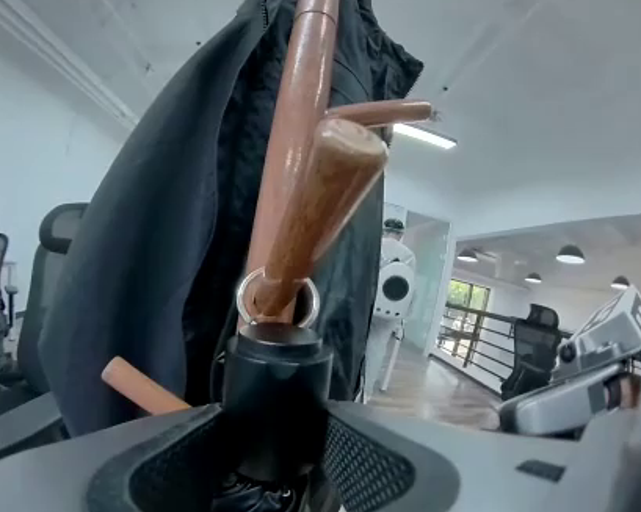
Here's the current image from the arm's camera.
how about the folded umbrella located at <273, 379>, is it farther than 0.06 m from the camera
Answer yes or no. Yes
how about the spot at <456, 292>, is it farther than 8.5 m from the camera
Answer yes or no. No
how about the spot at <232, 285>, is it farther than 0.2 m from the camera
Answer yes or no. No
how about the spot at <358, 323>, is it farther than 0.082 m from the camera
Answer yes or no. Yes
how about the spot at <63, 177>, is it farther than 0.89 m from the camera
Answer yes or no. Yes
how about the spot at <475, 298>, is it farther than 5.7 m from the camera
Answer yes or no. No
